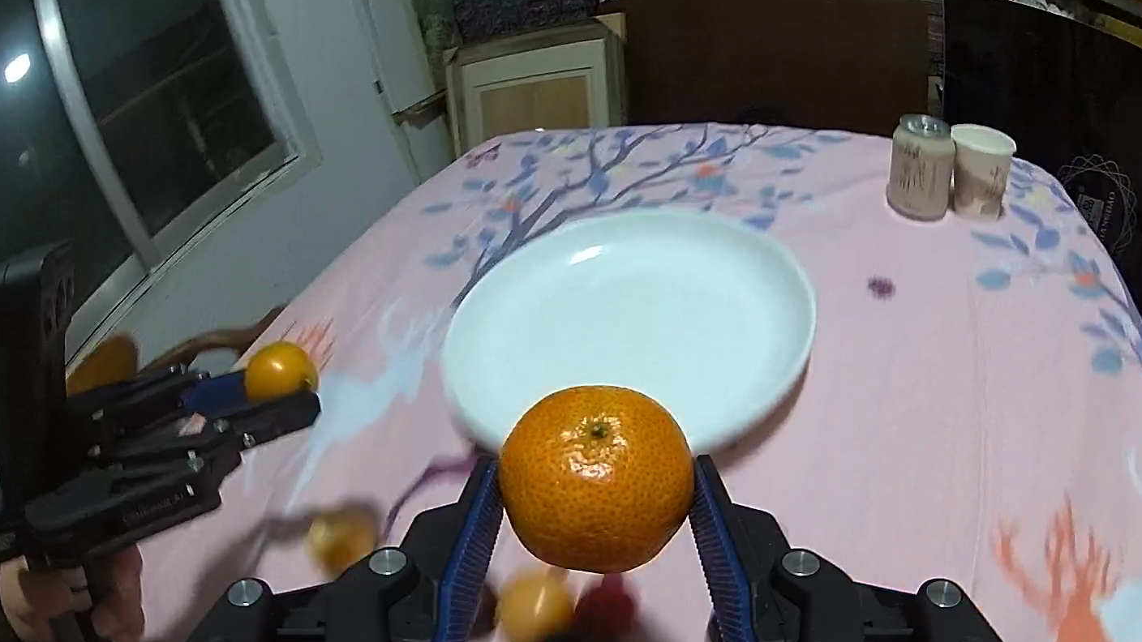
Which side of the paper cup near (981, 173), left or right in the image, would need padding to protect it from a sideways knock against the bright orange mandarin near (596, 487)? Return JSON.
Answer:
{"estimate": "left"}
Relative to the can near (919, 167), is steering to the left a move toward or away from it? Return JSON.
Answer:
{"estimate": "away from"}
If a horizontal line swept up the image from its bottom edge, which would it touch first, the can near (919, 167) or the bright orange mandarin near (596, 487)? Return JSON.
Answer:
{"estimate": "the bright orange mandarin"}
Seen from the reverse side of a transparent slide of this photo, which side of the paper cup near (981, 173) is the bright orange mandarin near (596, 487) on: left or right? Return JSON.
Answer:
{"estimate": "right"}
